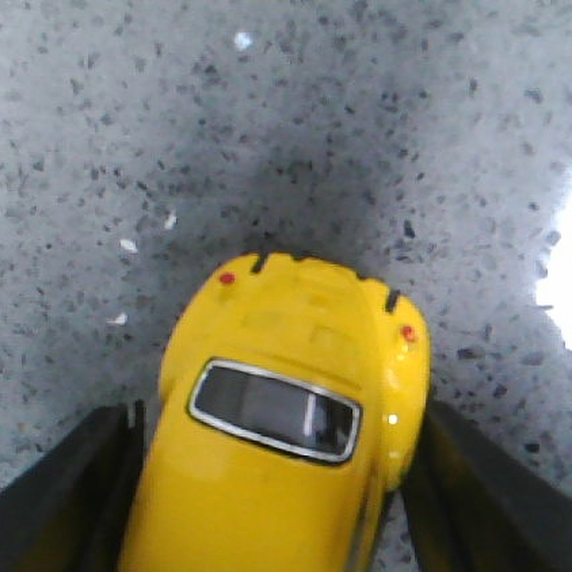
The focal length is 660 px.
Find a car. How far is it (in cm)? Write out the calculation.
Pixel: (297, 359)
Edges: (152, 441), (387, 495)
Size in the image = √((387 - 152)² + (495 - 441)²) = 241 px
Actual size ≈ 3.9 cm
Depth = focal length × actual size / size in the image = 660 × 3.9 / 241 = 10.7 cm
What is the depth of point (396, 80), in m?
0.119
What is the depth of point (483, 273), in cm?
12.1
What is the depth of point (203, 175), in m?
0.130
